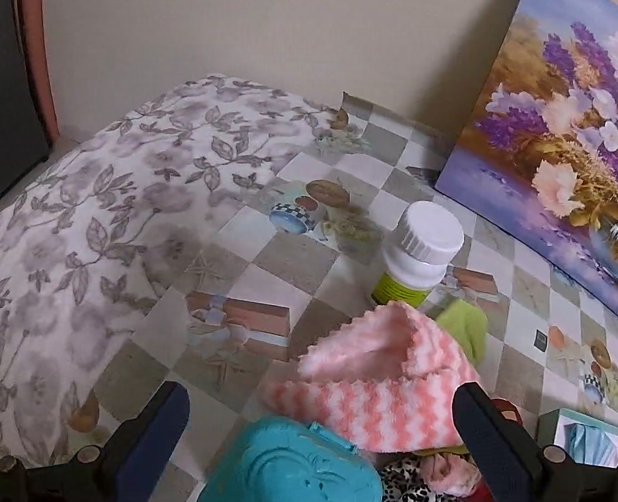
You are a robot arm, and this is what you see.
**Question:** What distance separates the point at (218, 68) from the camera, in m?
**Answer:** 0.58 metres

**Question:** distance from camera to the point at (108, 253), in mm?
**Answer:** 288 millimetres

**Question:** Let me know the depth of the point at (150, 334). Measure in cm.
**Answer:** 25 centimetres

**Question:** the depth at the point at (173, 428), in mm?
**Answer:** 87 millimetres

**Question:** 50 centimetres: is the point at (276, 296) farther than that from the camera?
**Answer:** No

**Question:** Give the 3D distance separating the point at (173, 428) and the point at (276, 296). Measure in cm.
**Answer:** 20 centimetres

